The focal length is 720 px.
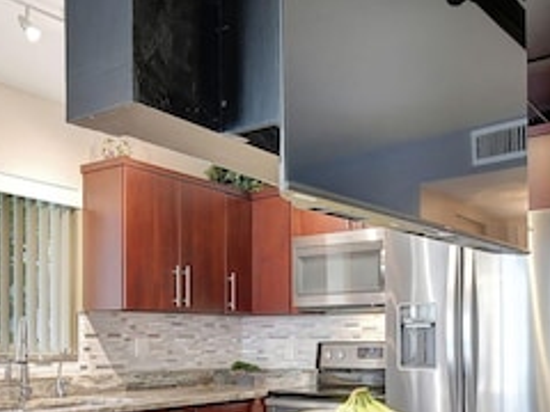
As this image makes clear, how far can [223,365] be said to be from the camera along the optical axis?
15.5ft

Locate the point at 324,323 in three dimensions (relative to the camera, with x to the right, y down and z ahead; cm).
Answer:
(31, 77, 460)

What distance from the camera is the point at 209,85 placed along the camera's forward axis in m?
1.42

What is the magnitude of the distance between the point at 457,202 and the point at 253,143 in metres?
0.77

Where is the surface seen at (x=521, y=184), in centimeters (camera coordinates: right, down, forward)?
(74, -5, 228)

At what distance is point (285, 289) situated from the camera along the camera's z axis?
14.6ft

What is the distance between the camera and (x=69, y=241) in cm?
399

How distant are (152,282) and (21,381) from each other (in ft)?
2.96

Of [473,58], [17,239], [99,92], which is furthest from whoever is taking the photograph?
[17,239]

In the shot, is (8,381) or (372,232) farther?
(372,232)

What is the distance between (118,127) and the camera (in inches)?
53.5

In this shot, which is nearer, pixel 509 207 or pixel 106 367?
pixel 509 207

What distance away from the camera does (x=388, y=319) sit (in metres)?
3.72

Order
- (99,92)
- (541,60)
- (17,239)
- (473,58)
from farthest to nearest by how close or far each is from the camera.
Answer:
1. (17,239)
2. (541,60)
3. (473,58)
4. (99,92)

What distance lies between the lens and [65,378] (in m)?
3.72

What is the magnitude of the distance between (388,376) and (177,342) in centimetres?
142

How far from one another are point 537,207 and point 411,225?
1.95 meters

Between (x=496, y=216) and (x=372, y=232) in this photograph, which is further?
(x=372, y=232)

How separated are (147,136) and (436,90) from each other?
804mm

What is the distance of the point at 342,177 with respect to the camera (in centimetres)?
148

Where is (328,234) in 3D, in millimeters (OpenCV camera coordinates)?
(312, 187, 4351)

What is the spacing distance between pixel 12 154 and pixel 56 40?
0.75m

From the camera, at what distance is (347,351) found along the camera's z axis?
437 cm
